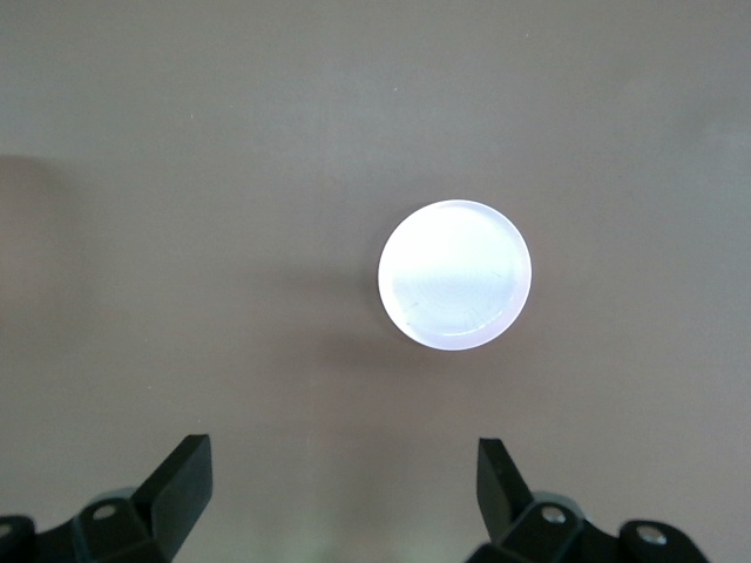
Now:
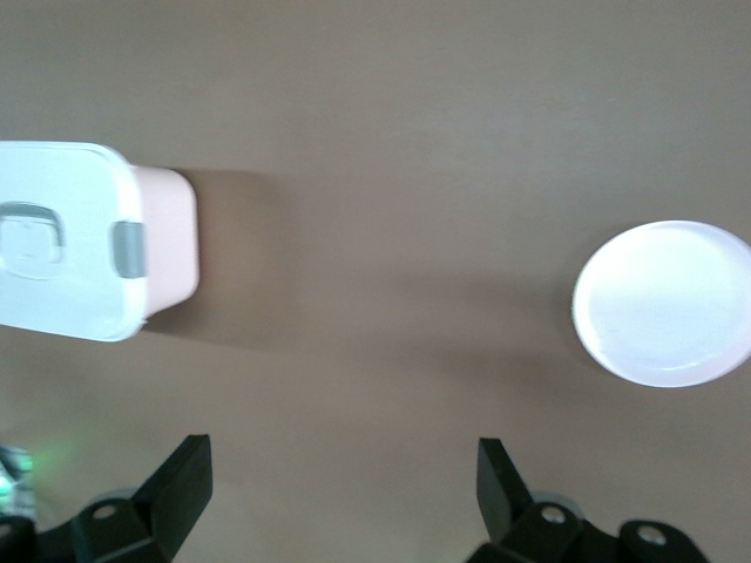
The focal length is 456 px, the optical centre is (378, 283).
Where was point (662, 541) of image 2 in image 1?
on the gripper
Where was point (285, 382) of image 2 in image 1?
[93, 394]
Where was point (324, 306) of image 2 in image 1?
[130, 306]
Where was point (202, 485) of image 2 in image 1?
on the gripper
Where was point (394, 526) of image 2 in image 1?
[232, 524]
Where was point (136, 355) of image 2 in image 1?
out of view
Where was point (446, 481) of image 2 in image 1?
[279, 469]
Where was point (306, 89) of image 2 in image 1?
[83, 66]
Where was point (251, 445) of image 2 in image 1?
[59, 471]
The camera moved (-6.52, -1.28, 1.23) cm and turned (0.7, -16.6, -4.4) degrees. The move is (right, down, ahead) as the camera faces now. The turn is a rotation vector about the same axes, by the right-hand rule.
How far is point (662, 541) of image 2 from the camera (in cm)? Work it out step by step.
In image 1: it moves with the camera, so can't triangulate
Depth by eye ≈ 9.4 cm
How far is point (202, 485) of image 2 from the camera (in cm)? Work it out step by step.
In image 1: it moves with the camera, so can't triangulate
Depth by eye ≈ 14.5 cm
